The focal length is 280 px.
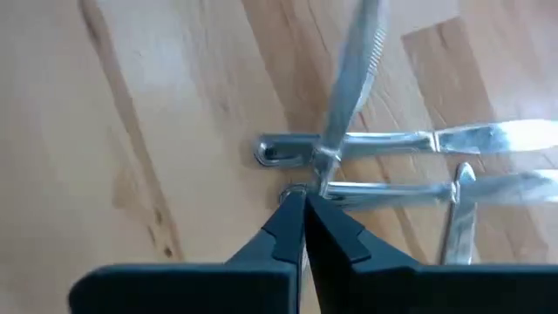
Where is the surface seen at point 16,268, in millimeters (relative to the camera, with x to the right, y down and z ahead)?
(-143, 60, 153)

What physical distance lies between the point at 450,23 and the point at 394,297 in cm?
20.2

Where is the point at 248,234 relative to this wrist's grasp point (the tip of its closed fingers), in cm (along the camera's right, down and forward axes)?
(-2.8, 2.6, 5.8)

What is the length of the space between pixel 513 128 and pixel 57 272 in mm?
293

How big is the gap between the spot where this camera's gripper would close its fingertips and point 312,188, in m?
0.062

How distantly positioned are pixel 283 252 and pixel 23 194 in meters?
0.168

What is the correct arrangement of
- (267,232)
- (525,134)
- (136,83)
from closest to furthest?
(267,232) < (136,83) < (525,134)

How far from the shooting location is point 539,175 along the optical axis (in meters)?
0.189

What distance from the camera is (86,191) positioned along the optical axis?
6.20 inches

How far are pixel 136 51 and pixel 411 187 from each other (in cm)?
18.5

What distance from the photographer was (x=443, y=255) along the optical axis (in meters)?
0.180

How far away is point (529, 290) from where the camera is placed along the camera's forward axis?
0.114 ft

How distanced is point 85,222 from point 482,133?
0.817 ft

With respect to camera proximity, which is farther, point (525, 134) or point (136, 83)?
point (525, 134)

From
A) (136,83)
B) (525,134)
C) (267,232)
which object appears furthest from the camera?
(525,134)

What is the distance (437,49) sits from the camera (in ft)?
0.597

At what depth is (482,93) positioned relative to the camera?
0.185 metres

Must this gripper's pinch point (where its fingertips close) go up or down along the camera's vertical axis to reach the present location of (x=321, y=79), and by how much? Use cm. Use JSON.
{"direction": "up", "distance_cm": 6.6}

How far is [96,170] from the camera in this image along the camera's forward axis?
15.8 centimetres

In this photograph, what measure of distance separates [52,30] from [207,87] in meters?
0.090

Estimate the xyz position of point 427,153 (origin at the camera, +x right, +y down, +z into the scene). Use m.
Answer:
(0.096, -0.003, 0.180)

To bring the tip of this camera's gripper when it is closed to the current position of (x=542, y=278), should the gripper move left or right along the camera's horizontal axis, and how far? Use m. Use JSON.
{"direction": "right", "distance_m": 0.022}

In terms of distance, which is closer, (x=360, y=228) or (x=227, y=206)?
(x=360, y=228)

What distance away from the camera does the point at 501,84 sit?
0.614 feet

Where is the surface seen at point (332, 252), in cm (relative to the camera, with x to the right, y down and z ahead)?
(1.4, 2.4, 7.1)

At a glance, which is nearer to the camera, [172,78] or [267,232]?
[267,232]

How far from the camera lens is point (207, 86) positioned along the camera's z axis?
165 millimetres
